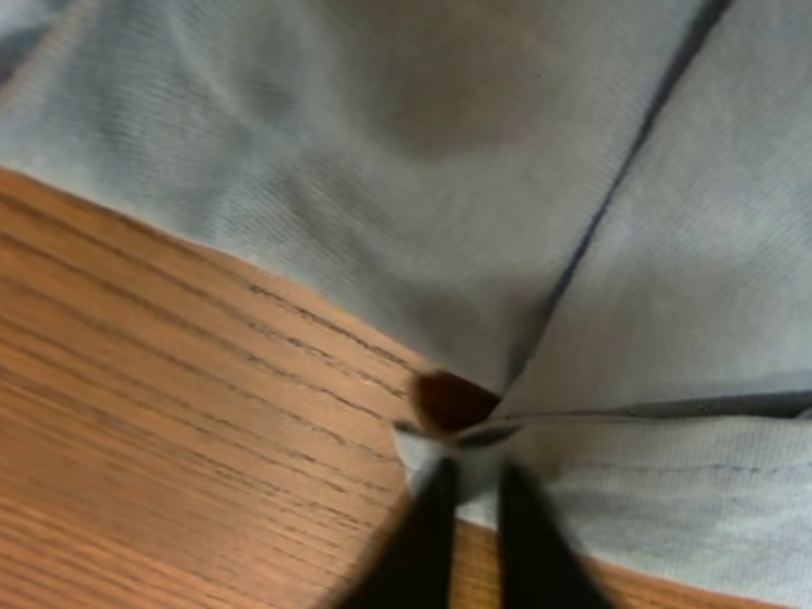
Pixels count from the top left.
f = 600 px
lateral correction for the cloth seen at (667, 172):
right
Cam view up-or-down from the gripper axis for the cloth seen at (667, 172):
up
